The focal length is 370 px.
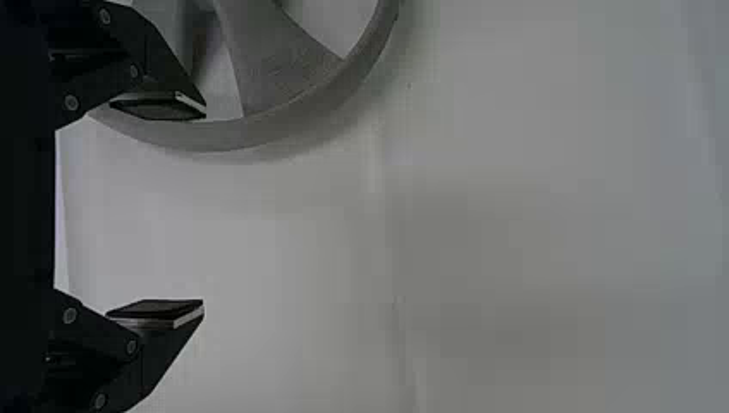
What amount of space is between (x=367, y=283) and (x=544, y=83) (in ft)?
0.731

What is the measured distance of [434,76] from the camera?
0.311m

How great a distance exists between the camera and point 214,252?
0.987ft

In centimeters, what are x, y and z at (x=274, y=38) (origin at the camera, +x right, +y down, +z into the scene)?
(-7.1, -13.3, 28.6)

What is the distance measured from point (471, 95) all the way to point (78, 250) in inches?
13.72

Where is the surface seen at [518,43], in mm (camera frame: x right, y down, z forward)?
(129, -141, 313)

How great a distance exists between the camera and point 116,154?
307 millimetres

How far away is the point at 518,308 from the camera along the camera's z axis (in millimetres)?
299

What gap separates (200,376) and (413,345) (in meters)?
0.172

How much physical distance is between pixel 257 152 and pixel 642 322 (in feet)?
1.133

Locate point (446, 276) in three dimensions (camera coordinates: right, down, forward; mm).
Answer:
(64, 53, 300)

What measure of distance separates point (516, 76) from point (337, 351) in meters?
0.271

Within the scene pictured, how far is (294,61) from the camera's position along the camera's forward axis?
28.9 centimetres

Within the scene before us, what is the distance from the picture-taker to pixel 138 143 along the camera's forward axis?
1.007 ft

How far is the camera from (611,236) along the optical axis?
0.303 meters

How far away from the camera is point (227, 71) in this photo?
307 mm

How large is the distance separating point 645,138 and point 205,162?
36.9cm

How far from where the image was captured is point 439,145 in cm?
30.7
